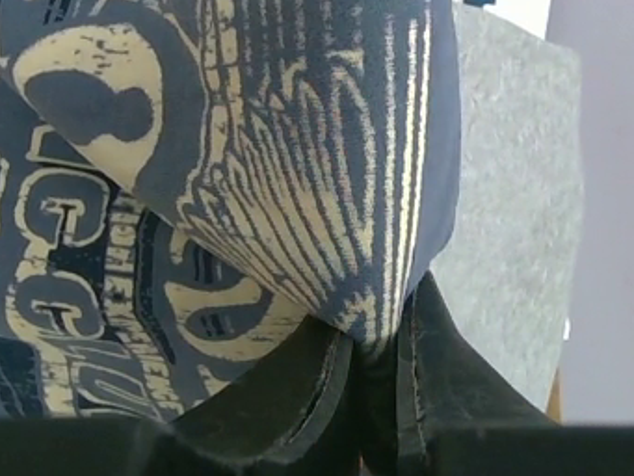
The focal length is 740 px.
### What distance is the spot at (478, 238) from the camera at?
about 0.37 meters

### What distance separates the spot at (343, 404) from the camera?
about 0.08 meters

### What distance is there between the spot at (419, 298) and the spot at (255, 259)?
about 0.03 meters

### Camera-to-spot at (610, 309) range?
about 0.49 meters

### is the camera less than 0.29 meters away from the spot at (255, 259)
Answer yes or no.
yes

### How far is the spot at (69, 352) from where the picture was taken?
about 0.17 meters

